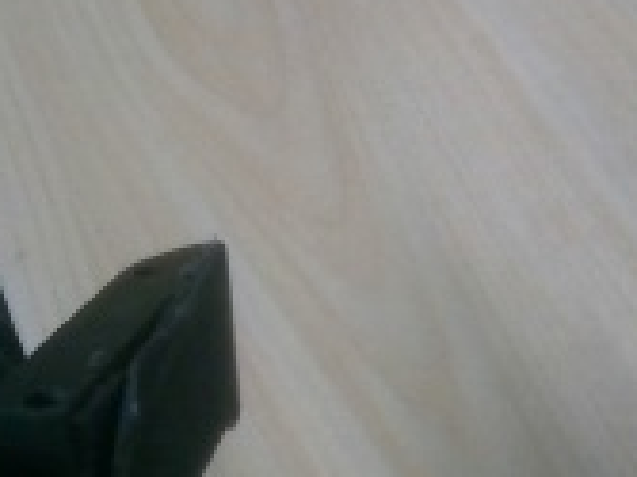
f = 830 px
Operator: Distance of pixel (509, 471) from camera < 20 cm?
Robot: yes
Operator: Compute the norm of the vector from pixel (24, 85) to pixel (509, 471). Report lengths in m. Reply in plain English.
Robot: Measured point to point, pixel (24, 85) and pixel (509, 471) are 0.134 m apart.
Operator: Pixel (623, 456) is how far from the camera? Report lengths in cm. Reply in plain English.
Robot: The depth of pixel (623, 456) is 13.5 cm.
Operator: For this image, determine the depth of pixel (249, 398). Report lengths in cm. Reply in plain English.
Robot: The distance between the lens and pixel (249, 398) is 15.4 cm.
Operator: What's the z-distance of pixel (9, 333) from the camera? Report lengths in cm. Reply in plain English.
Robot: The z-distance from the camera to pixel (9, 333) is 28.5 cm.
